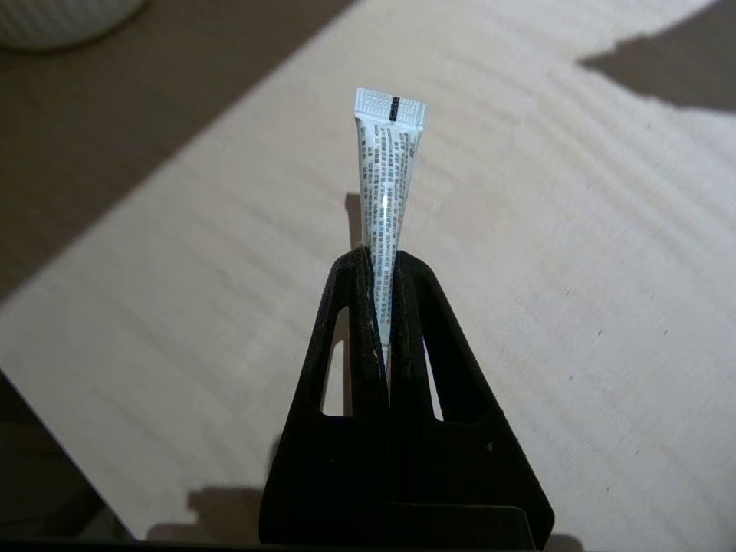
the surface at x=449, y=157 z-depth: 17.2cm
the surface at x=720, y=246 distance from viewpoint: 16.5cm
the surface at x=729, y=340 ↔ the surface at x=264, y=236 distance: 14.8cm
